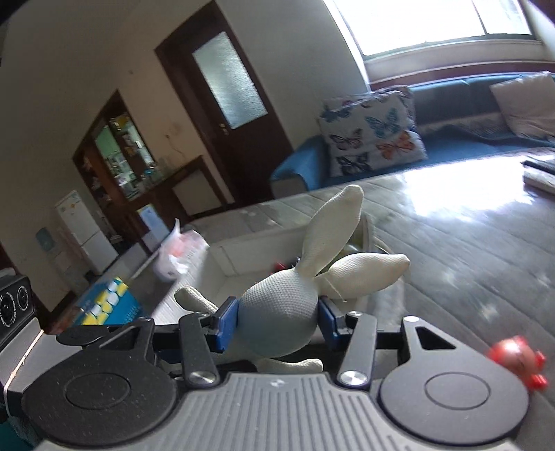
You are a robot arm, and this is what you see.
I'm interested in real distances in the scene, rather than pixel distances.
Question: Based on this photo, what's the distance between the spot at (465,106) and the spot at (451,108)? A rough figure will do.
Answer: My estimate is 0.1 meters.

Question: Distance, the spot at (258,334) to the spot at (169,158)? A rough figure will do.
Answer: About 3.0 meters, straight-line.

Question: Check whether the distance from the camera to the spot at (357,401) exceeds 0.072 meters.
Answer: No.

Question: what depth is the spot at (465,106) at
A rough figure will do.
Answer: The camera is 1.2 meters from the spot at (465,106).

